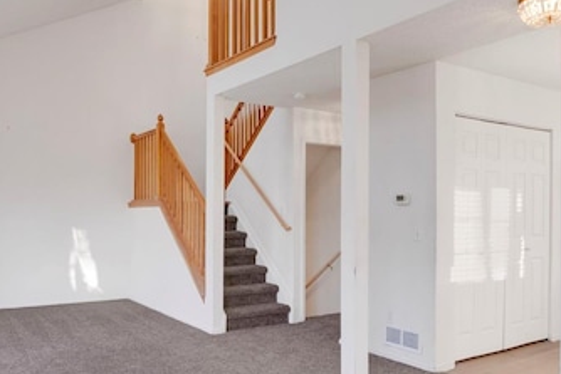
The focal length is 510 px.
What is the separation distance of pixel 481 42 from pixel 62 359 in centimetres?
406

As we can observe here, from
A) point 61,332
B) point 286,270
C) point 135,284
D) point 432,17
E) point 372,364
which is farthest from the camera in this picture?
point 135,284

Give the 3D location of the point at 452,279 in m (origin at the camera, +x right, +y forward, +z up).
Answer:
(1.40, 4.29, -0.77)

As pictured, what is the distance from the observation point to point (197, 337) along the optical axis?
193 inches

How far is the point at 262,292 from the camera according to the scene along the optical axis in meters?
5.85

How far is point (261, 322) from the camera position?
5.48m

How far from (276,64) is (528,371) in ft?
10.5

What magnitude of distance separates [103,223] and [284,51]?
414cm

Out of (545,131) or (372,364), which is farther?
(545,131)

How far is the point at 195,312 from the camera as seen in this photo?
17.7ft

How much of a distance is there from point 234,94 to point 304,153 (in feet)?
4.03

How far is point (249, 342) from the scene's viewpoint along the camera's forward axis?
188 inches

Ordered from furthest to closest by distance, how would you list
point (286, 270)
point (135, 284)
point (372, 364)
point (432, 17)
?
point (135, 284) → point (286, 270) → point (372, 364) → point (432, 17)

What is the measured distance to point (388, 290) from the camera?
4504 millimetres

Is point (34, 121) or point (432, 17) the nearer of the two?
point (432, 17)

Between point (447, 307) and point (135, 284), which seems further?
point (135, 284)

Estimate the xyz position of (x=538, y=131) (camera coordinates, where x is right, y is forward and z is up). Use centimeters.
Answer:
(243, 512, 51)

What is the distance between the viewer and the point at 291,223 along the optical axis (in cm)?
584

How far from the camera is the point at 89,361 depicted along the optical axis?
4.07 metres

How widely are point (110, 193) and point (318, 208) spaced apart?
2.97 meters

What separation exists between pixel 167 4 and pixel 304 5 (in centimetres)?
470

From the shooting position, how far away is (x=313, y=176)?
6.53m

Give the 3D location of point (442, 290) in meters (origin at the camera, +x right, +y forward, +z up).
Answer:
(1.29, 4.19, -0.85)
